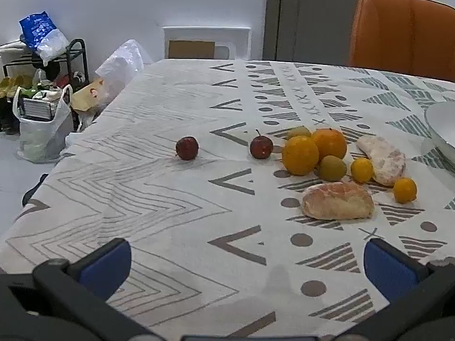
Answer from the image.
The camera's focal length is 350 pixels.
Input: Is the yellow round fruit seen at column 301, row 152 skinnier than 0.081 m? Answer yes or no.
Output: yes
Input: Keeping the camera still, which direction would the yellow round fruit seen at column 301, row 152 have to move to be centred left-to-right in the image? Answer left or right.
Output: left
